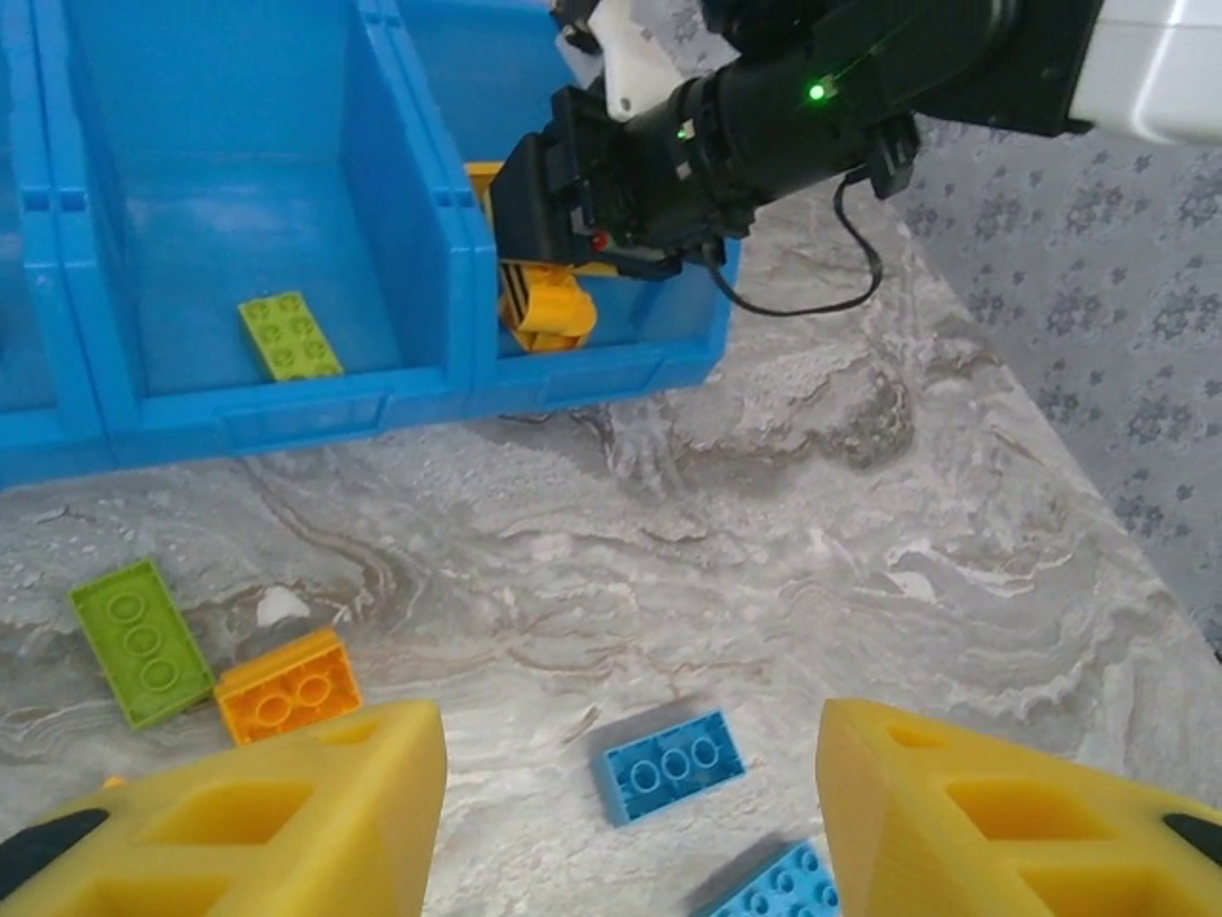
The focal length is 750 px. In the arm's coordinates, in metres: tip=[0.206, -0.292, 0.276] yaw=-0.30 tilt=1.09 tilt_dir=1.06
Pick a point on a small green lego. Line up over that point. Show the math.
Small green lego: at (155, 667)
Spot straight below the gripper: (392, 901)
Gap right in the image: about -0.107 m
Gap up in the image: about 0.078 m
Image right, in the arm's axes = (cos(yaw), sin(yaw)) = (cos(-0.30), sin(-0.30)) = (0.955, -0.296)
Image up, in the arm's axes = (-sin(yaw), cos(yaw)) = (0.296, 0.955)
Move = gap right * image right + gap up * image up = -0.107 * (0.955, -0.296) + 0.078 * (0.296, 0.955) = (-0.079, 0.106) m
New position = tip + move = (0.206, -0.292) + (-0.079, 0.106) = (0.127, -0.186) m
Distance to move = sqrt((-0.079)^2 + 0.106^2) = 0.132 m
Lined up already (within 0.02 m)? 0.132 >= 0.02, so no
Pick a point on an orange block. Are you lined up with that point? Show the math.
Orange block: at (298, 686)
Spot straight below the gripper: (392, 901)
Gap right in the image: about -0.051 m
Gap up in the image: about 0.071 m
Image right, in the arm's axes = (cos(yaw), sin(yaw)) = (cos(-0.30), sin(-0.30)) = (0.955, -0.296)
Image up, in the arm's axes = (-sin(yaw), cos(yaw)) = (0.296, 0.955)
Move = gap right * image right + gap up * image up = -0.051 * (0.955, -0.296) + 0.071 * (0.296, 0.955) = (-0.028, 0.083) m
New position = tip + move = (0.206, -0.292) + (-0.028, 0.083) = (0.178, -0.209) m
Distance to move = sqrt((-0.028)^2 + 0.083^2) = 0.088 m
Lined up (within 0.02 m)? 0.088 >= 0.02, so no
